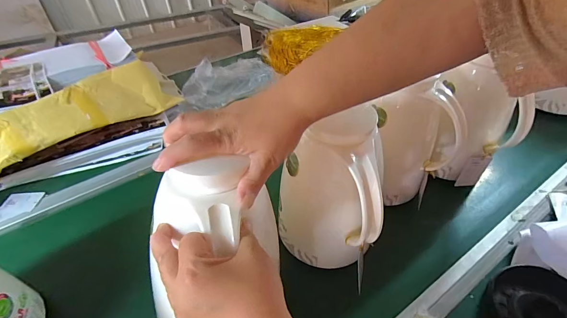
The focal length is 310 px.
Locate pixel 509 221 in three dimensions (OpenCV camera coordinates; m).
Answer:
(0.406, 0.113, 0.558)

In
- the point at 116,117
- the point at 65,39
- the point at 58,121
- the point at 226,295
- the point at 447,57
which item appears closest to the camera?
the point at 226,295

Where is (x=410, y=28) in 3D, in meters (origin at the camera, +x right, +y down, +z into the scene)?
(0.107, -0.110, 0.260)

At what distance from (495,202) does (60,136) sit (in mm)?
837

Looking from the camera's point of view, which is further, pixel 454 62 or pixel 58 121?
pixel 58 121

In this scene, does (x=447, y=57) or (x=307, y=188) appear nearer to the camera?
(x=447, y=57)

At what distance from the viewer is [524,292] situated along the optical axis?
457mm

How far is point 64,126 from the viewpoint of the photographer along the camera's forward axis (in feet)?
1.898

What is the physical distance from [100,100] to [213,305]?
56.4 centimetres

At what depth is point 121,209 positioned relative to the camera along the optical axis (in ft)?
2.207

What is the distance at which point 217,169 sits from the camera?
0.917 feet

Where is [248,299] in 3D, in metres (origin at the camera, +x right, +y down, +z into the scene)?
(-0.025, 0.100, 0.221)

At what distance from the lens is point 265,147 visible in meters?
0.285

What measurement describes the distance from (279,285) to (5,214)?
0.628 meters

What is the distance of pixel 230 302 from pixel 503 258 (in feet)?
1.623

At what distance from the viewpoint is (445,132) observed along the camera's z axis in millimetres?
576

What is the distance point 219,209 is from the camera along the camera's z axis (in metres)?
0.280

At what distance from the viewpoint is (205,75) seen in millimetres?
836

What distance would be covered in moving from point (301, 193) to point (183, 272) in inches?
8.44

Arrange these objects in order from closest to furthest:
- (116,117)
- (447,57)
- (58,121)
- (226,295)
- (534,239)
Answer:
(226,295) → (447,57) → (534,239) → (58,121) → (116,117)

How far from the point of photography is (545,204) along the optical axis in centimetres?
58.8

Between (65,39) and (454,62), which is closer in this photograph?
(454,62)

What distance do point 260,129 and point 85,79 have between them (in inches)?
19.92
